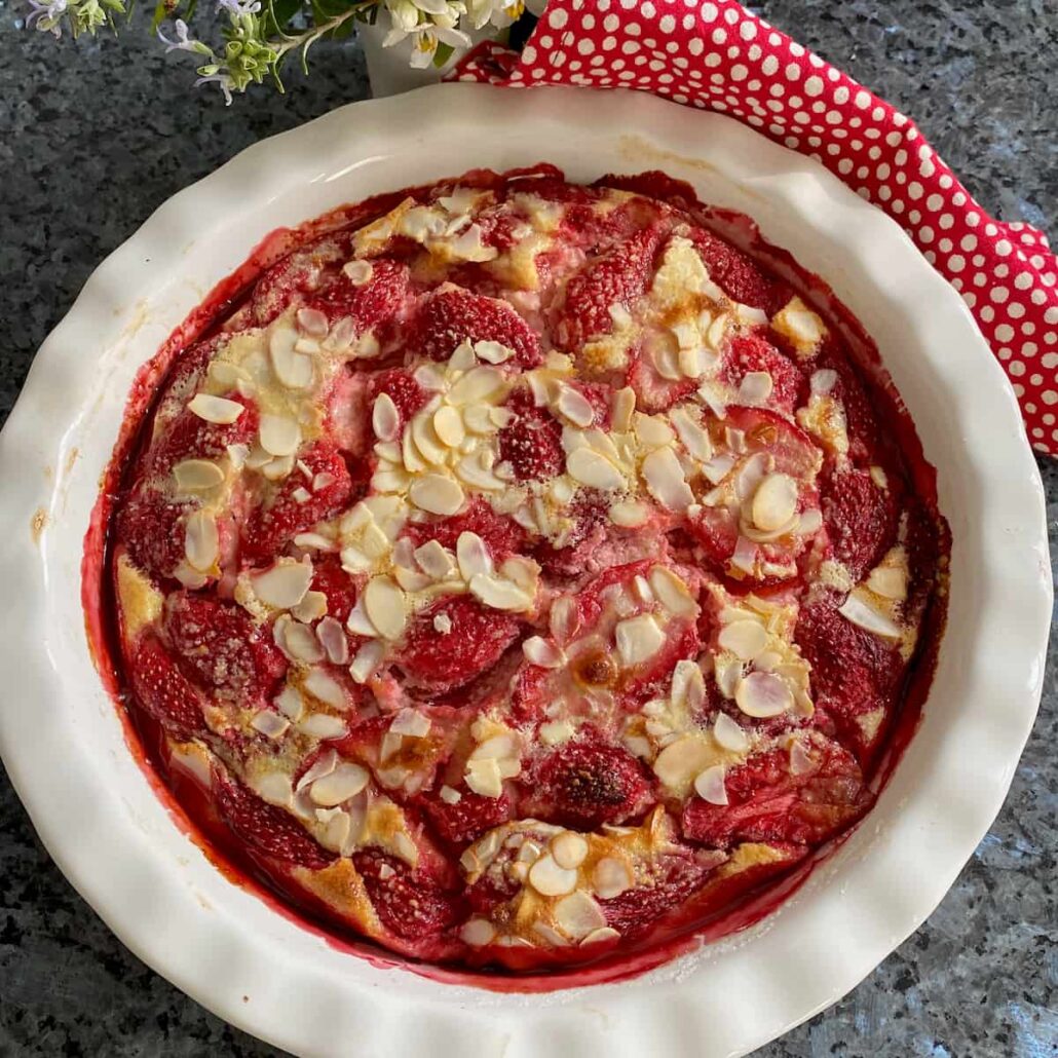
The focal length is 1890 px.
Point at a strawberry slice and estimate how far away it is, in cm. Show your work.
Location: (783, 801)
Opposite edges: (683, 824), (861, 780)
Size in the image = √((861 - 683)² + (824 - 780)²) = 183 px
Physical size ≈ 5.1 cm
Depth = focal length · physical size / size in the image = 1890 · 5.1 / 183 = 52.7 cm
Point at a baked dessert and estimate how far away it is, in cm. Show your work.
Location: (521, 571)
Opposite edges: (120, 629), (933, 507)
Size in the image = √((933 - 120)² + (629 - 507)²) = 822 px
Physical size ≈ 22.9 cm
Depth = focal length · physical size / size in the image = 1890 · 22.9 / 822 = 52.7 cm
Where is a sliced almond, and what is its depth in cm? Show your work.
Location: (869, 618)
Opposite edges: (843, 602), (901, 637)
Size in the image = √((901 - 843)² + (637 - 602)²) = 68 px
Physical size ≈ 1.9 cm
Depth = focal length · physical size / size in the image = 1890 · 1.9 / 68 = 52.8 cm
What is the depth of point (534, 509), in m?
0.523
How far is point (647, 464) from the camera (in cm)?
52.7
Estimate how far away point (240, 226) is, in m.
0.539
